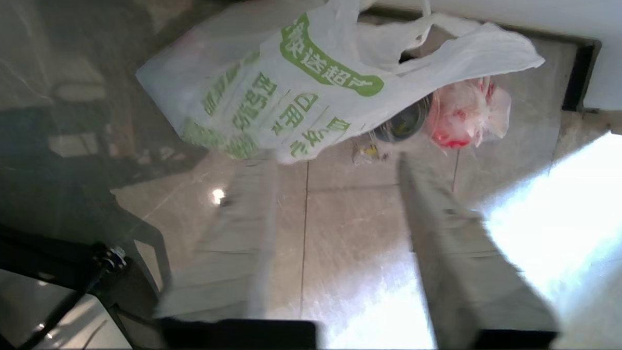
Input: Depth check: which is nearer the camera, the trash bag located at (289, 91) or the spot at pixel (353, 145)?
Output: the trash bag located at (289, 91)
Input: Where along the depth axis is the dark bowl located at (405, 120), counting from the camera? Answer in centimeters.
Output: 73.0 centimeters
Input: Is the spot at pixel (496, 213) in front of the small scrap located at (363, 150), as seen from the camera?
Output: no
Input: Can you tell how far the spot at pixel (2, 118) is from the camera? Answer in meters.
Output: 0.500 meters
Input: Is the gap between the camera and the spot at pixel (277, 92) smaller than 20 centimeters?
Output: no
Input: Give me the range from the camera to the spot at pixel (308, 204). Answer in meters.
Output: 0.719 meters
